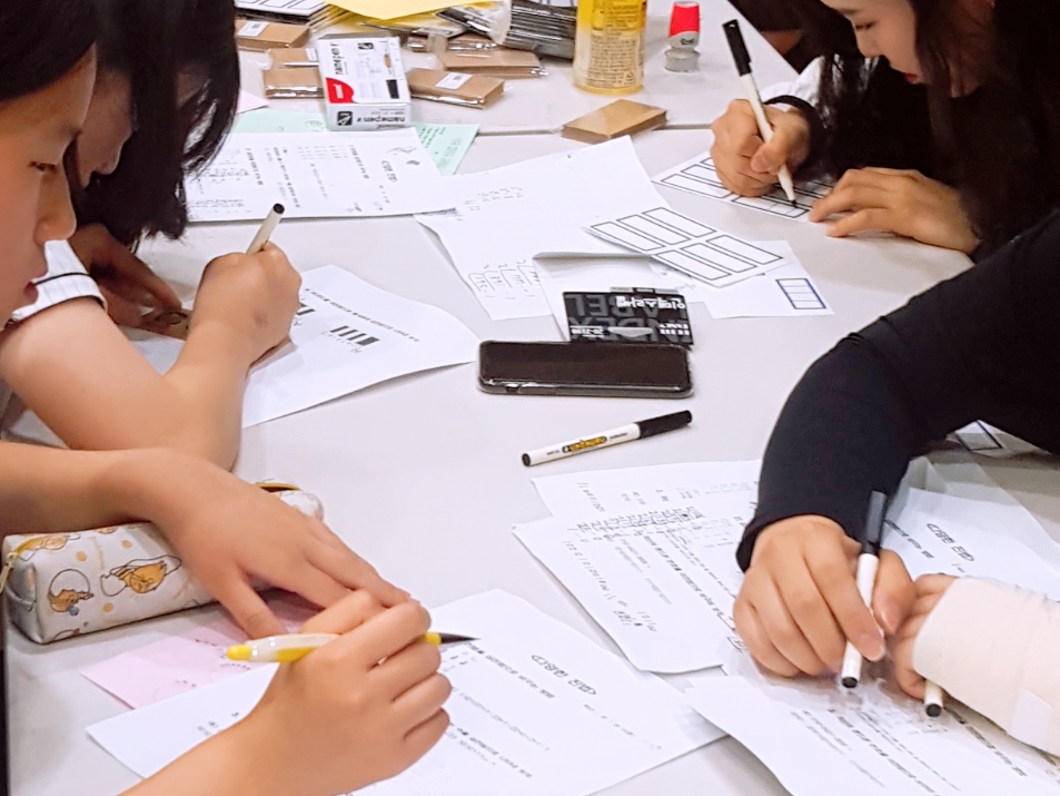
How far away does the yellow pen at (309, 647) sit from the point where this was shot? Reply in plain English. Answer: The camera is 1.45 m from the yellow pen at (309, 647).
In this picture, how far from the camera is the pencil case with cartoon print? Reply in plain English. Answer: That's 1.69 m.
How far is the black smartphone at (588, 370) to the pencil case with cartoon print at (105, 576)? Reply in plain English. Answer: That's roughly 0.41 m.
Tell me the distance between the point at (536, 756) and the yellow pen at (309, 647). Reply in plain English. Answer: Estimated: 0.17 m.
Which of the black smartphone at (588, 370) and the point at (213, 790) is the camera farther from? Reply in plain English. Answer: The black smartphone at (588, 370) sits farther back.
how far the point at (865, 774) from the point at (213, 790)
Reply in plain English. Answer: About 0.33 m.
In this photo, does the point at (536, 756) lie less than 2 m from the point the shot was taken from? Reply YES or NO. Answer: YES
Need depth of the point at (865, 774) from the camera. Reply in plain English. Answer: 1.52 m from the camera.
